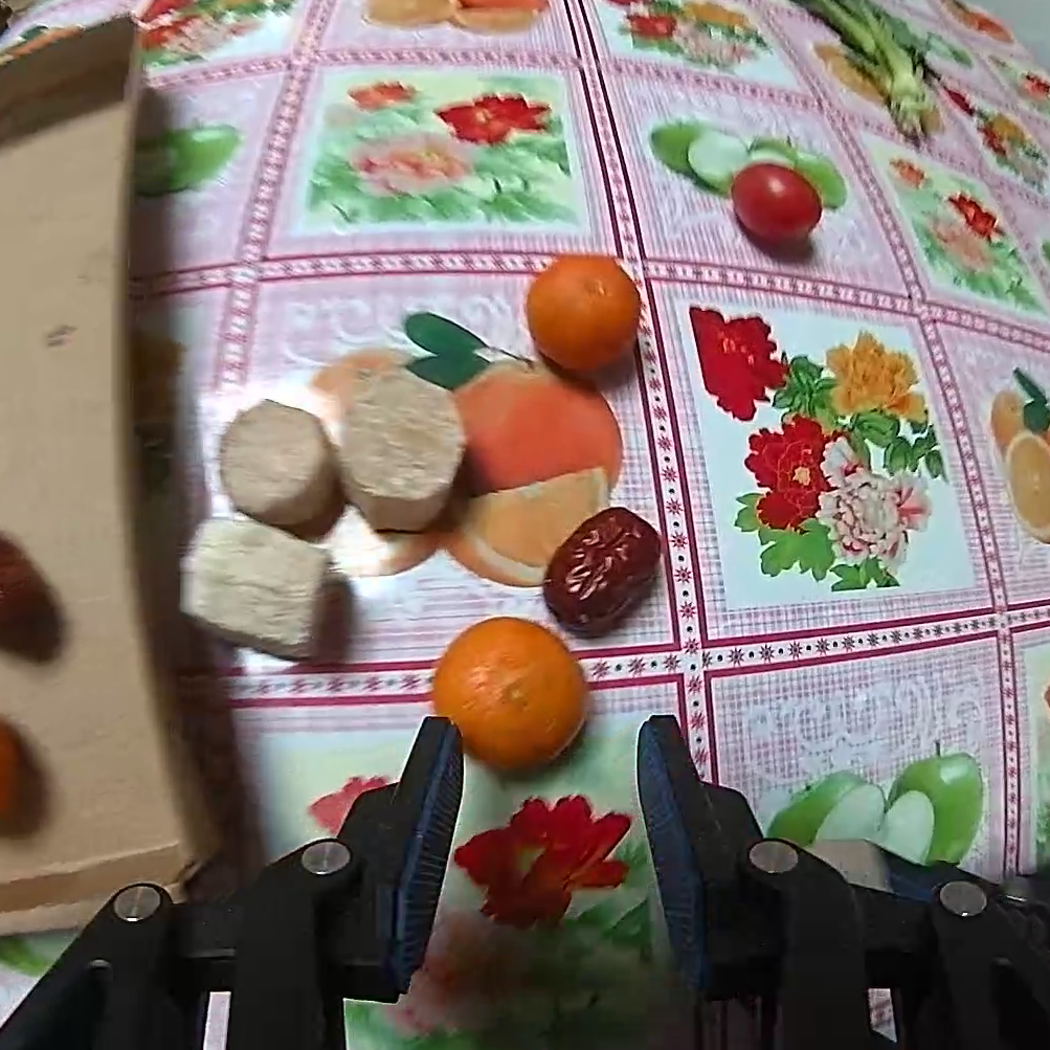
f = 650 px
To reach the cherry tomato near column 775, row 201, the pale root slice near column 402, row 432 would have to move horizontally in the image, toward the right.
In the camera's frame, moving the pale root slice near column 402, row 432 to where the pale chunk near column 274, row 451 is takes 3.0 centimeters to the left, 0.4 centimeters down and 0.4 centimeters back.
Toward the cherry tomato near column 775, row 201, the pale chunk near column 274, row 451 must move in the image in this vertical direction: up.
